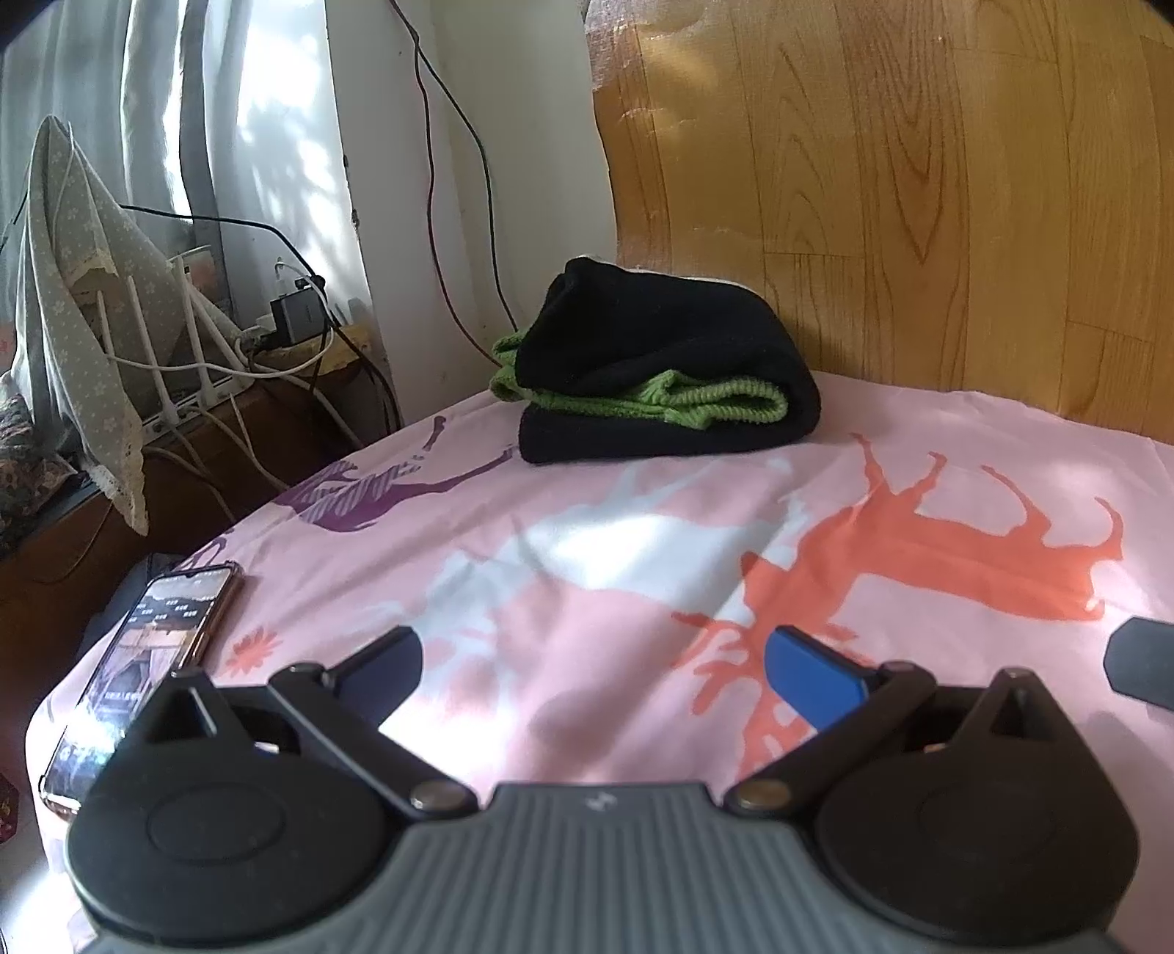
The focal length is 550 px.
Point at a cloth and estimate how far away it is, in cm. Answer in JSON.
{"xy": [637, 343], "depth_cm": 33.1}
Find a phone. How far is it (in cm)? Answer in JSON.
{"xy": [165, 634], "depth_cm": 19.5}
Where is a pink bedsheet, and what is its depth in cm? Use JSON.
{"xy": [593, 614], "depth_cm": 19.9}
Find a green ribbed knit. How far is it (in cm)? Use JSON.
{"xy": [674, 398], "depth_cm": 29.7}
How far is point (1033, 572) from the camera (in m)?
0.179
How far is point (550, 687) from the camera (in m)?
0.171
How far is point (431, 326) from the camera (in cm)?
55.4
